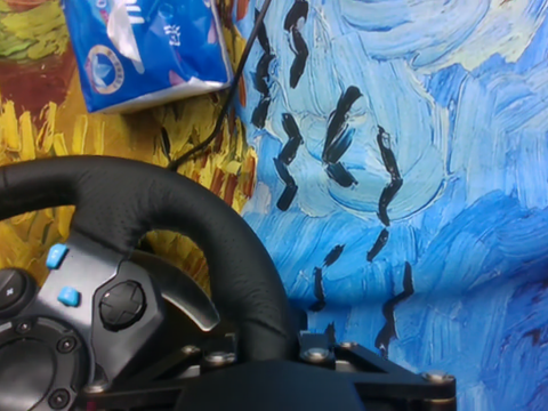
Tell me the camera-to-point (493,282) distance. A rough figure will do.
36 centimeters

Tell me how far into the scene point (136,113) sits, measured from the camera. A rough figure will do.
38 centimeters

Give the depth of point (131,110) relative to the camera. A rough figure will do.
36 centimeters

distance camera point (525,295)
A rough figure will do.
37 centimeters

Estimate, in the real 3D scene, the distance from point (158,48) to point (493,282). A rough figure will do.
28 centimeters

